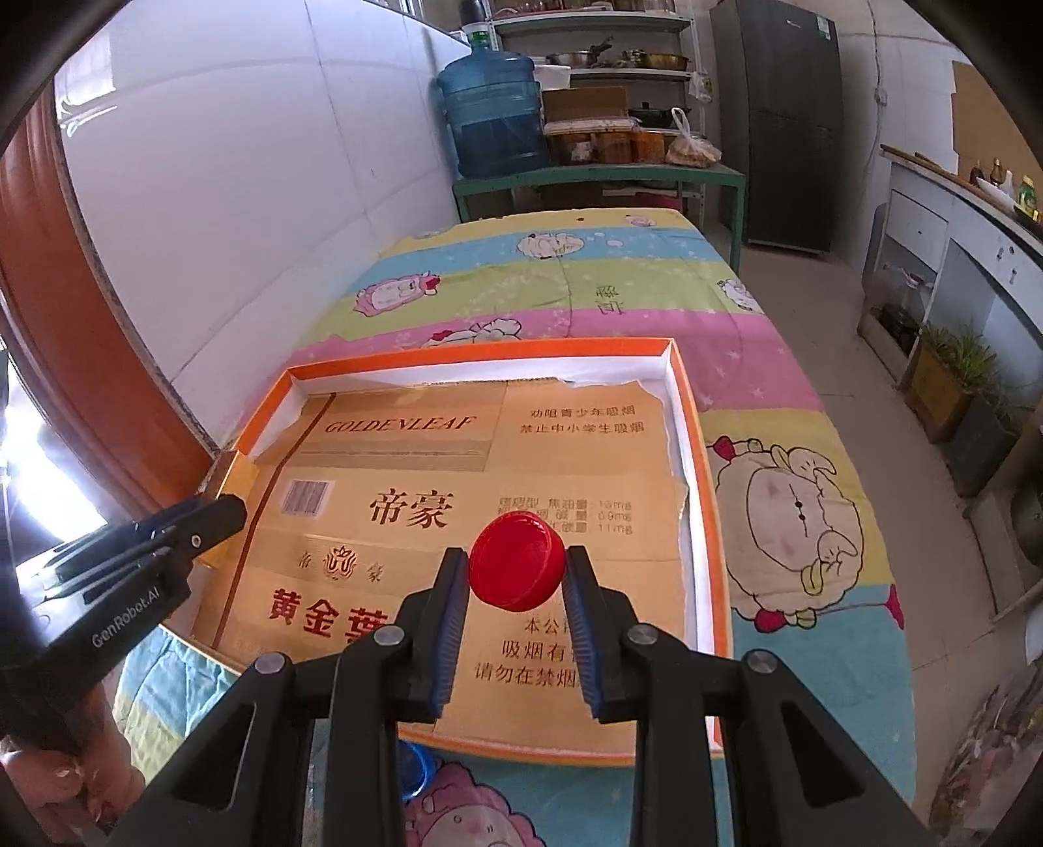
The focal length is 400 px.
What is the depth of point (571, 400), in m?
0.252
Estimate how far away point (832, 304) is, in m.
1.215
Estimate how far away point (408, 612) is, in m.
0.083
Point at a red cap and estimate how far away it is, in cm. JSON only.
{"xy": [515, 571], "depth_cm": 10.6}
